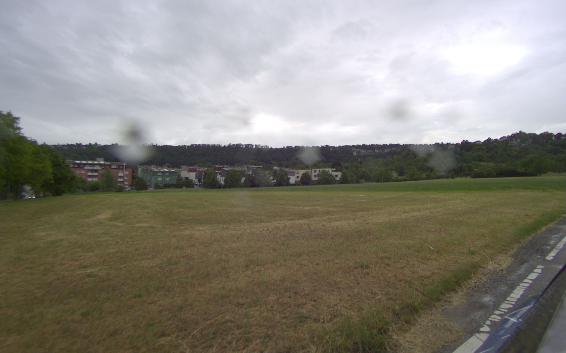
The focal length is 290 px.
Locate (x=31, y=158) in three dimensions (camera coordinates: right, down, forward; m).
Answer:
(-27.85, -1.64, 32.87)

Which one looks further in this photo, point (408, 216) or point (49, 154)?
point (49, 154)

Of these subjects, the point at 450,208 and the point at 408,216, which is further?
the point at 450,208

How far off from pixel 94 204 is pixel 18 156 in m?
15.0

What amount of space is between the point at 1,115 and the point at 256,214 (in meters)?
29.7

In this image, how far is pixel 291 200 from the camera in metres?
21.3

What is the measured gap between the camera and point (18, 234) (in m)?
8.47

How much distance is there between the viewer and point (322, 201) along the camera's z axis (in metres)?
19.6

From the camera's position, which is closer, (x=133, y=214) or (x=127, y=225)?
(x=127, y=225)

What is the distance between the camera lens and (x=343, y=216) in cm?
1054

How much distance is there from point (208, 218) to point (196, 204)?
7.31 m

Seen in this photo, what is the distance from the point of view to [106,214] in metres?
12.7

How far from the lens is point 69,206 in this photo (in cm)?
1714

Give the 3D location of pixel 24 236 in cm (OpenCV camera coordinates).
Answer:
(-697, 167, 801)

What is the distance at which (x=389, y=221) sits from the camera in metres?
9.49

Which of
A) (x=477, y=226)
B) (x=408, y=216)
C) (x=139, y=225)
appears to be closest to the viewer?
(x=477, y=226)

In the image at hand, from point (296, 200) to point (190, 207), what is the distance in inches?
313

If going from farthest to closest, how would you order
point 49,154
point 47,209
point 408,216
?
point 49,154 → point 47,209 → point 408,216

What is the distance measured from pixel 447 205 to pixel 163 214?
45.1 feet

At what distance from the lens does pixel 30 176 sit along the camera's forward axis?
109ft

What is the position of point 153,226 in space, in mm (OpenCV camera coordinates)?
(-4052, 1646, 9445)

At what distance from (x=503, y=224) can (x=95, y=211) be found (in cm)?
1656

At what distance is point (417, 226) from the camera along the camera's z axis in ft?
28.4
